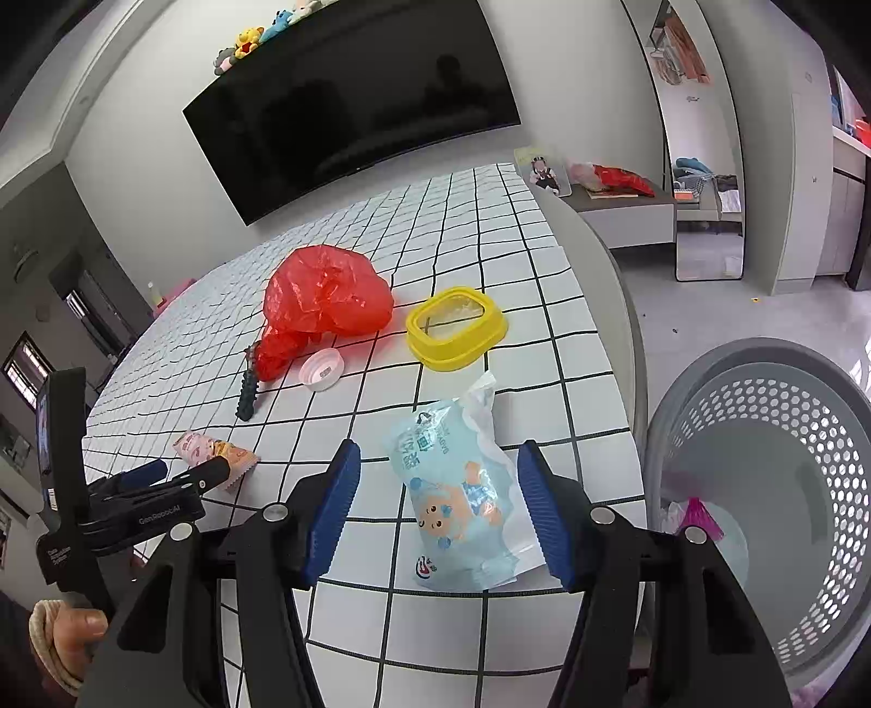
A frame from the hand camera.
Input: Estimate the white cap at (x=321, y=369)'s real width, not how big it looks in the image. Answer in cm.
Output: 4.1 cm.
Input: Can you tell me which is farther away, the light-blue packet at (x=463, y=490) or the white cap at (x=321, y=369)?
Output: The white cap.
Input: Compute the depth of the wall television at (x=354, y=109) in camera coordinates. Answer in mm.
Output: 1022 mm.
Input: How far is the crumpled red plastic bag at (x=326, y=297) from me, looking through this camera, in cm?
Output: 23.4 cm.
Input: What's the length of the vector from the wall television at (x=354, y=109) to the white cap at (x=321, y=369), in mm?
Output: 1323 mm.
